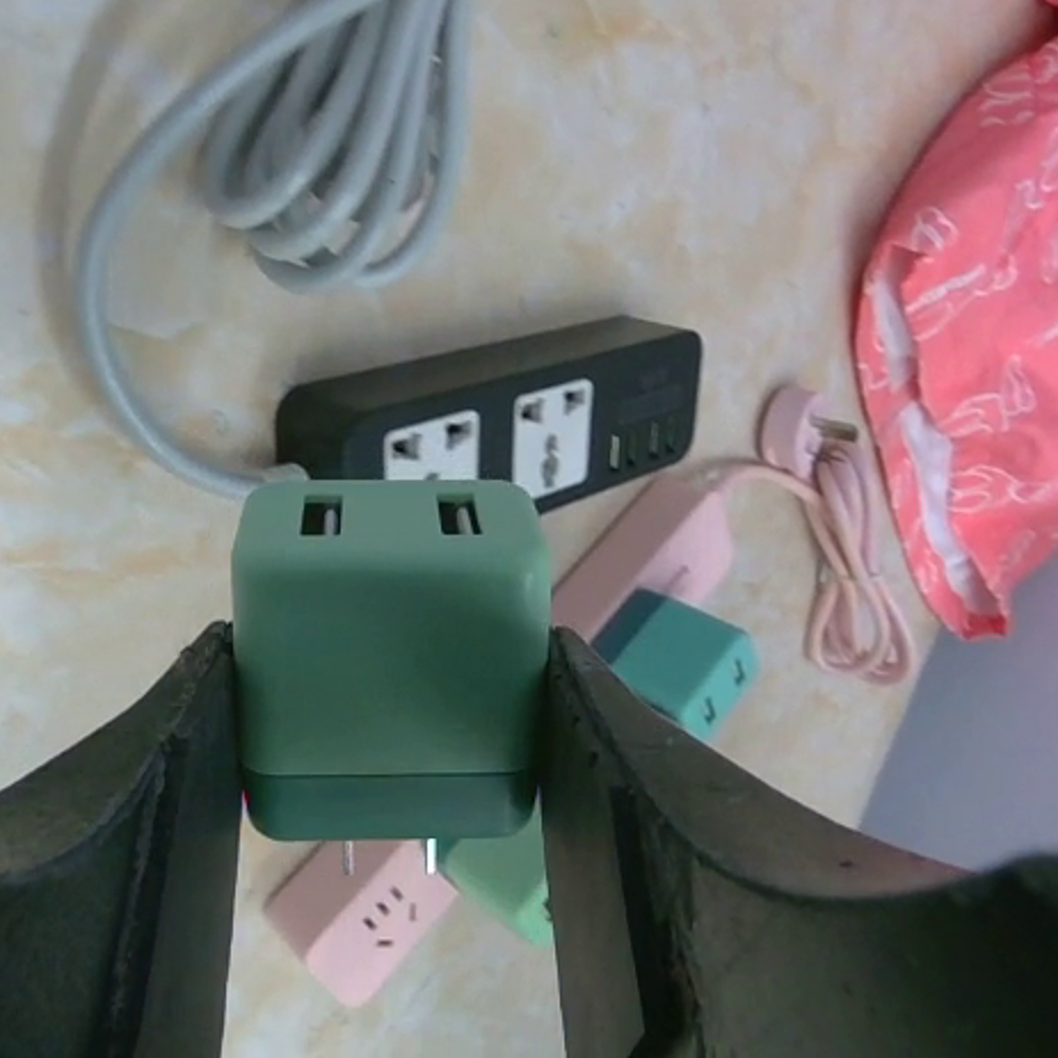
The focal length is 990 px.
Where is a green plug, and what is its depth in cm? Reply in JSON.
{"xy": [387, 572], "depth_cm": 12.1}
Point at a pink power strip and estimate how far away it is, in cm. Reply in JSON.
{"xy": [353, 919], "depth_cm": 31.4}
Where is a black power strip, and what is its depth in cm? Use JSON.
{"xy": [556, 412], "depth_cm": 30.1}
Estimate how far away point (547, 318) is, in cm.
33.3
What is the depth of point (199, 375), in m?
0.253
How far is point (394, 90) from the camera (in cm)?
21.9
